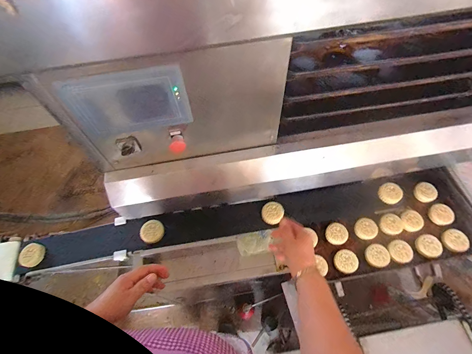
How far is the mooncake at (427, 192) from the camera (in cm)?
93.2
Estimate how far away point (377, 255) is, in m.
0.824
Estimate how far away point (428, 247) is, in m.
0.830
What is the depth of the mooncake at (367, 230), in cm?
88.7
